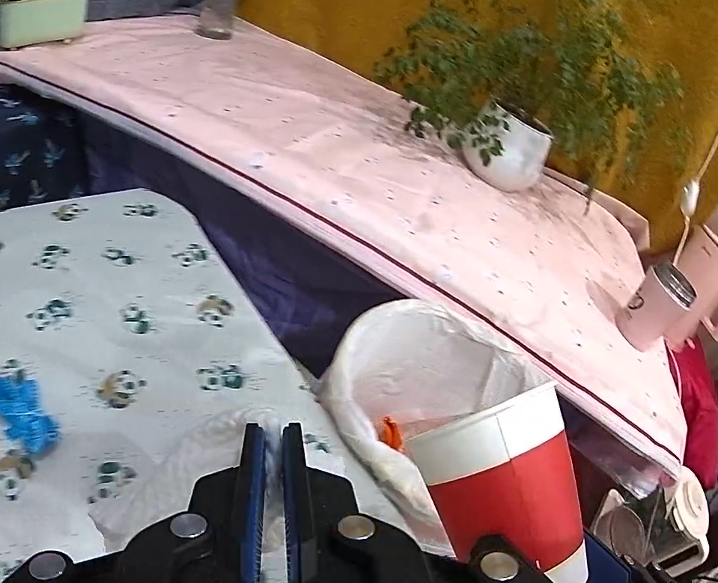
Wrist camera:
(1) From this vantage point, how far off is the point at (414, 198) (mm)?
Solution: around 634 millimeters
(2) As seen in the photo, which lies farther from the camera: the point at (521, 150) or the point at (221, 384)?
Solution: the point at (521, 150)
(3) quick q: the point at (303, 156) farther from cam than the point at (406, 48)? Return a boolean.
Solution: false
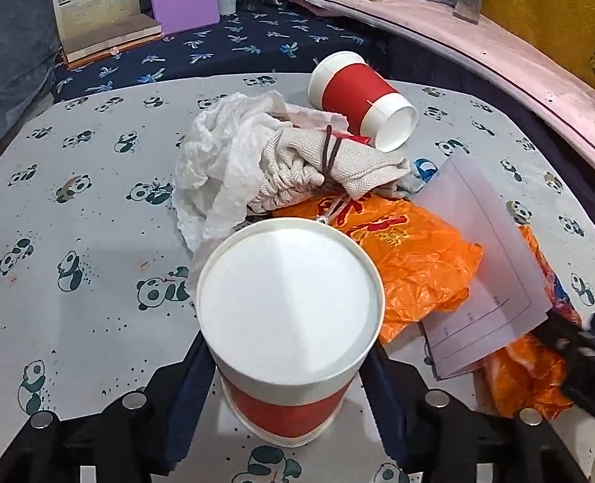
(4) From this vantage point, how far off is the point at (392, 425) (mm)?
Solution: around 71 millimeters
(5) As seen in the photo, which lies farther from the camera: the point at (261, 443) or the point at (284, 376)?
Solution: the point at (261, 443)
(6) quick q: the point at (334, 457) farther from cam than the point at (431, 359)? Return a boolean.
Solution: false
